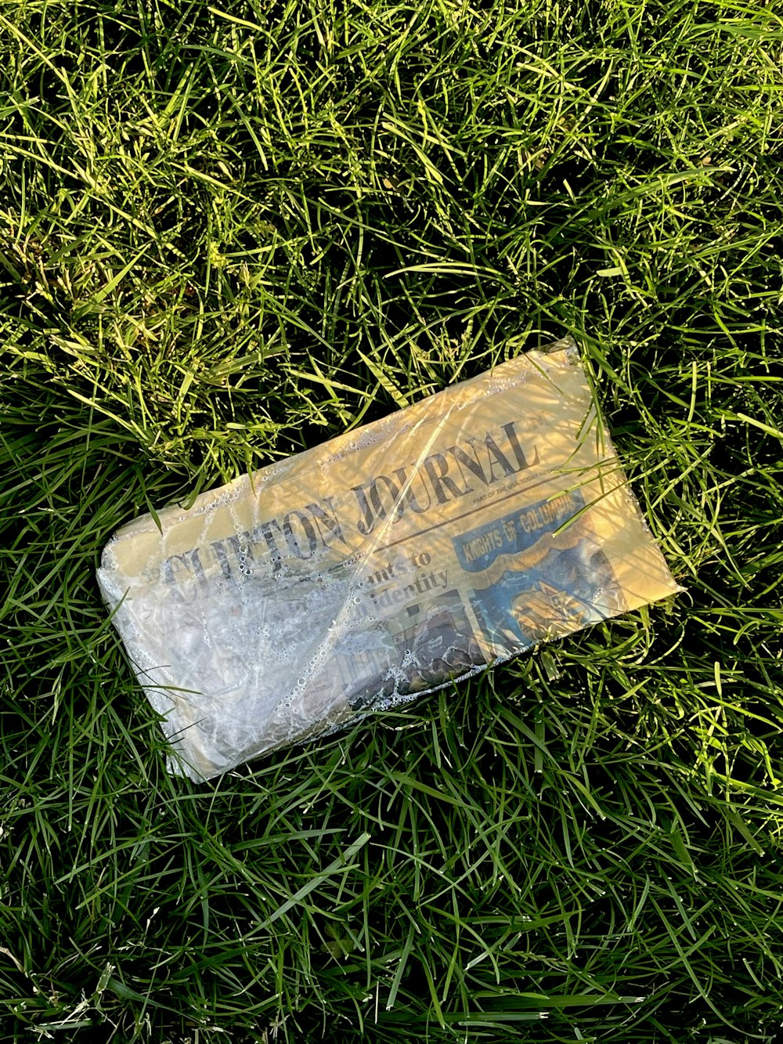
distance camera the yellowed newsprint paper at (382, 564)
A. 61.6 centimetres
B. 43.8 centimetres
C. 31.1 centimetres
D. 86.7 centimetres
A.

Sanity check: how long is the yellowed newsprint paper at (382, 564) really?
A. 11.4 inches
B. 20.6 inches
A.

